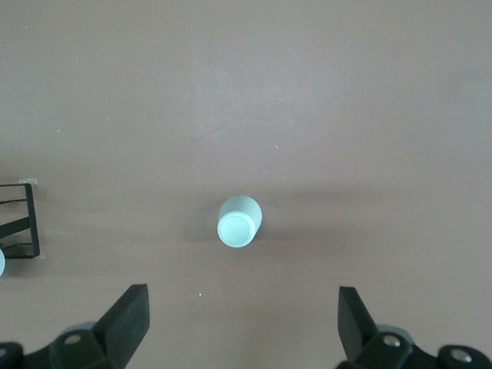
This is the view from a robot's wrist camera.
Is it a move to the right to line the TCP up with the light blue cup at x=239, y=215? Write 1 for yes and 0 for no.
0
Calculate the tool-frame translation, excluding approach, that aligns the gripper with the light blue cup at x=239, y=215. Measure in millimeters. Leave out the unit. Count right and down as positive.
[-29, 32]
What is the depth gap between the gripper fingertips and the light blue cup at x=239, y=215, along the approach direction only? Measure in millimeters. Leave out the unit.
309
